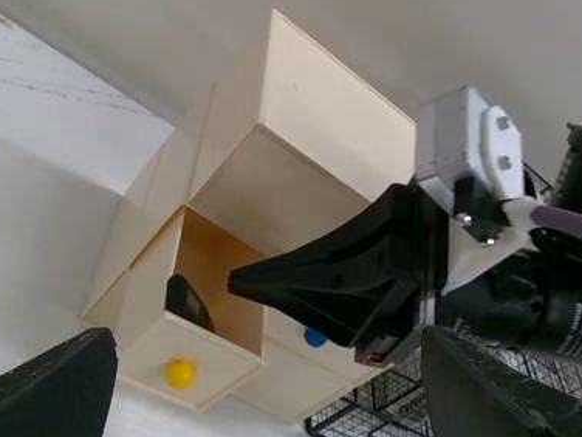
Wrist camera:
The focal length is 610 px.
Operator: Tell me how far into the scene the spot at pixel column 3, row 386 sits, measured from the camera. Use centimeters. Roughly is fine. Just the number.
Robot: 10
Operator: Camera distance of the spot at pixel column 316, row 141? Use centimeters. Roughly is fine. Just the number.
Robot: 39
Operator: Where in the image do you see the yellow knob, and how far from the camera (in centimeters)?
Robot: column 181, row 374, 36 cm
